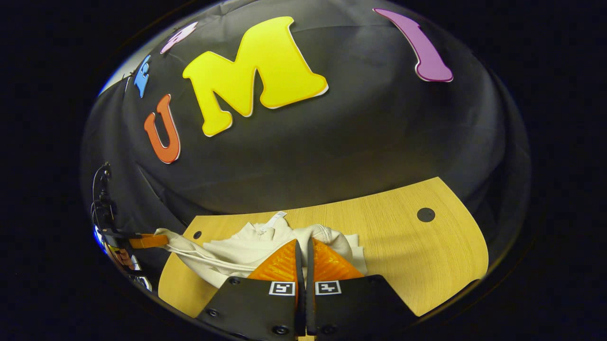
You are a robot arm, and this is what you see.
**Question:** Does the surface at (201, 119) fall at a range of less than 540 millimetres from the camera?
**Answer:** Yes

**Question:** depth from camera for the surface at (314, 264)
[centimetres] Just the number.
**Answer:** 9

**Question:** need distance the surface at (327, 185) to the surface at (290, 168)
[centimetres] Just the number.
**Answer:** 12

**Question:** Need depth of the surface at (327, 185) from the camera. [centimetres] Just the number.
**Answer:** 42

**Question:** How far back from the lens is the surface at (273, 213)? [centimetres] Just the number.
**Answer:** 52

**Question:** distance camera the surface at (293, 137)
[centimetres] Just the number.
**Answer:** 35

